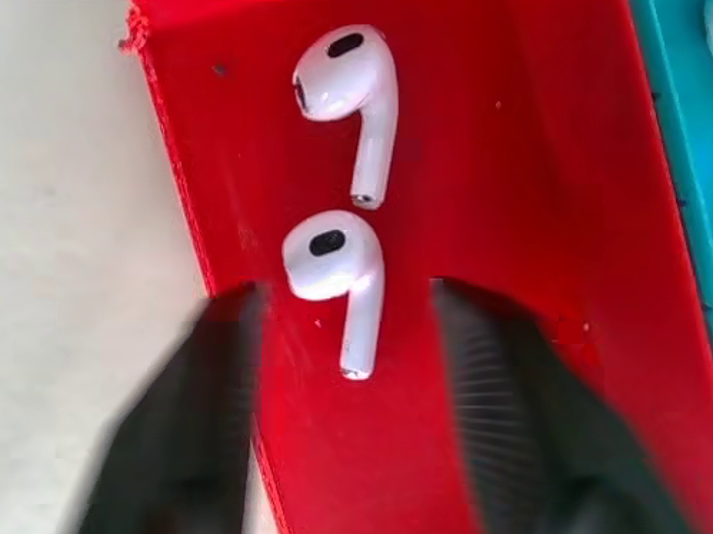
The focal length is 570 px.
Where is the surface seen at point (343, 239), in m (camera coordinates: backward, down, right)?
(-0.128, -0.006, -0.003)

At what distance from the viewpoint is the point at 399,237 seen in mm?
130

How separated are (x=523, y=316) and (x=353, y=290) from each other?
0.199 ft

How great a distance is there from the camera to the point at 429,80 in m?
0.130

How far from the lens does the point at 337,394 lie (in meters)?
0.132

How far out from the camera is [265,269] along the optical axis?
0.412 ft

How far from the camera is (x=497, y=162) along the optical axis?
0.137 m

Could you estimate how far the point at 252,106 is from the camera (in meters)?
0.134

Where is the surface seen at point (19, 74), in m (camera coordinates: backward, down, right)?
(-0.126, -0.045, -0.080)

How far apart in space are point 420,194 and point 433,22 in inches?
1.59

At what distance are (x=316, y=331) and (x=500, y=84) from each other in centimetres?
7.3

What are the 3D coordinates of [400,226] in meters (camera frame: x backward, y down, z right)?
(-0.130, -0.009, 0.010)

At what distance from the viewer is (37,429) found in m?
0.131

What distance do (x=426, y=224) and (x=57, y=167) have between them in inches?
3.46

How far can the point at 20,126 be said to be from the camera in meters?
0.126

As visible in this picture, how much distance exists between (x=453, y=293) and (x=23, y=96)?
110mm

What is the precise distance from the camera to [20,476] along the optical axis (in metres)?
0.131
